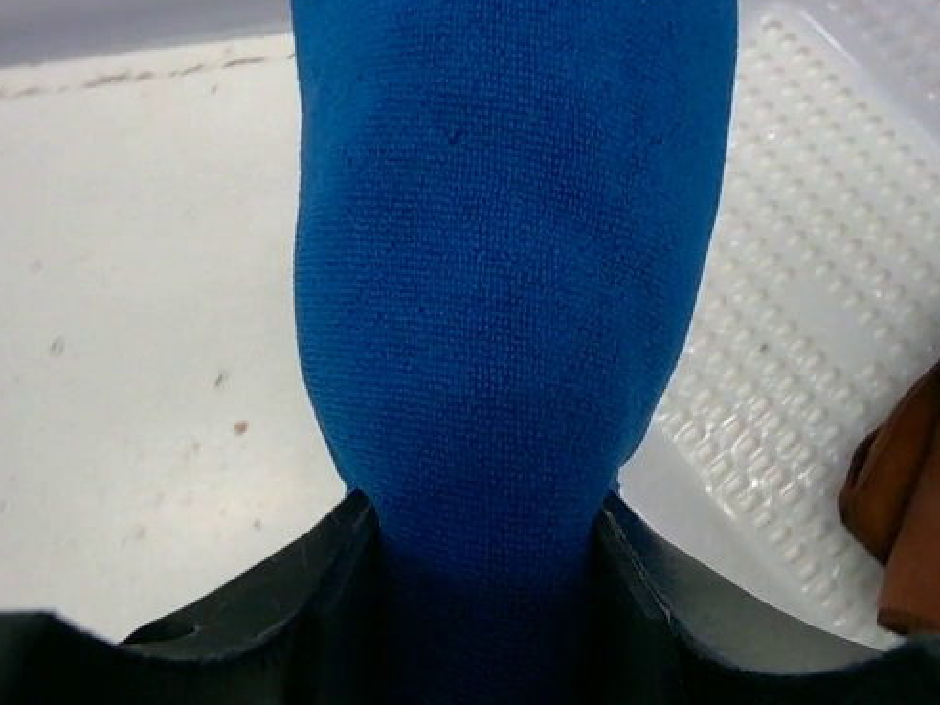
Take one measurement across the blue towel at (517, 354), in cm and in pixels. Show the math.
Actual size: about 6.0 cm
Endpoints: (299, 354), (678, 354)
Apparent size = 678 - 299 = 379 px
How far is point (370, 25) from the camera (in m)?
0.107
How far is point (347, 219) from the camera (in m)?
0.106
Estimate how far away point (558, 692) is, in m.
0.116
